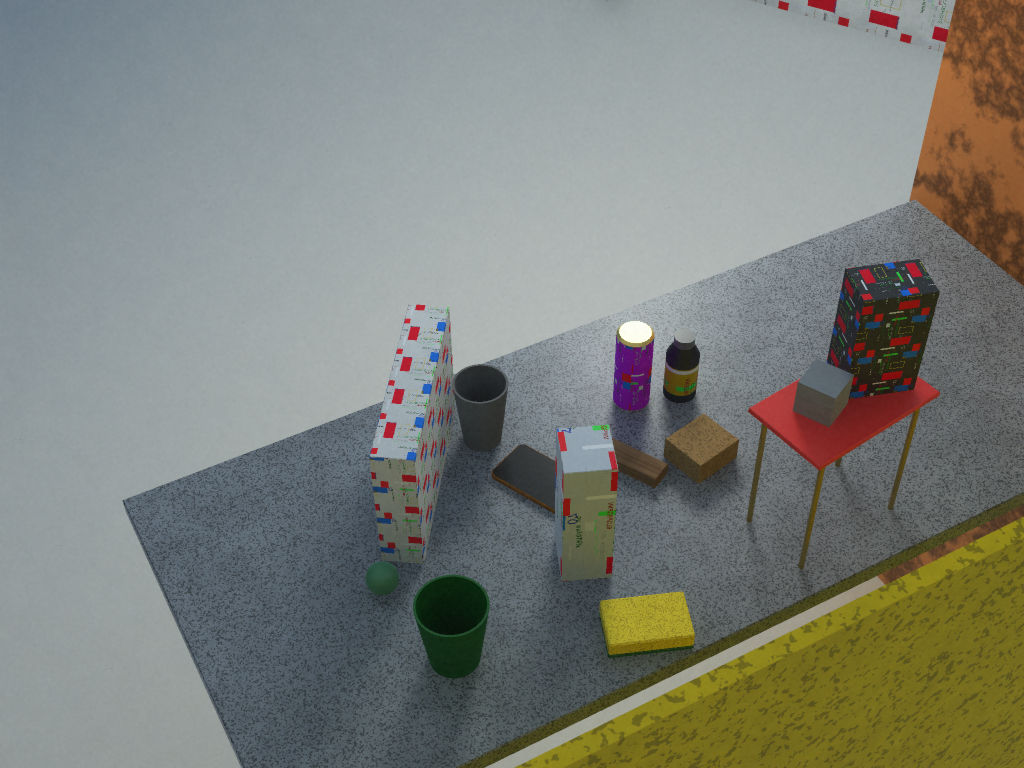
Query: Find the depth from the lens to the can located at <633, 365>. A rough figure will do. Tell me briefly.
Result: Close to 1.9 m.
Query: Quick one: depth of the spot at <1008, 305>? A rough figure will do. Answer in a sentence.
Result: It's 2.2 m away.
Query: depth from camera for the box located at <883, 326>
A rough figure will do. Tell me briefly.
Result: 1.6 m or so.
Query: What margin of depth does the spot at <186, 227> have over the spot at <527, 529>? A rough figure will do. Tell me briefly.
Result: Around 1.9 m deeper.
